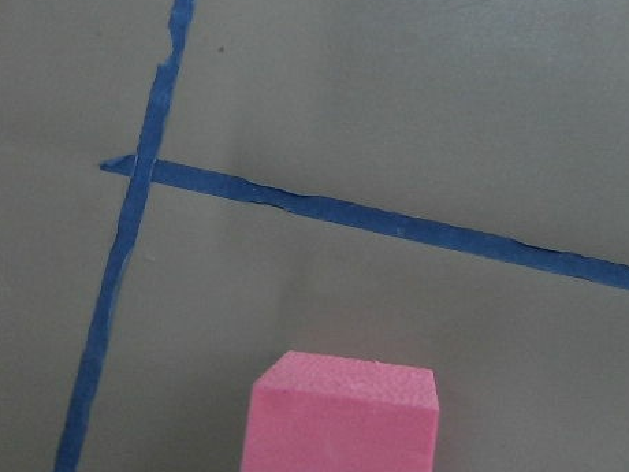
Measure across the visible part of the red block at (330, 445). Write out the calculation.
Physical size ≈ 5.9 cm
Opposite edges: (245, 435), (433, 458)
Apparent size = √((433 − 245)² + (458 − 435)²) = 189 px
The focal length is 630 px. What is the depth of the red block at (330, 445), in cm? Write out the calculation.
Distance = focal length × physical size / apparent size = 630 × 5.9 / 189 = 19.7 cm
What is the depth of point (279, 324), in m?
0.264
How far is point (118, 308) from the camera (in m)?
0.267
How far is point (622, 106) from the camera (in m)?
0.265
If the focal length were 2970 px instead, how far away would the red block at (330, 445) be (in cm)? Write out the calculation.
Distance = focal length × physical size / apparent size = 2970 × 5.9 / 189 = 92.7 cm
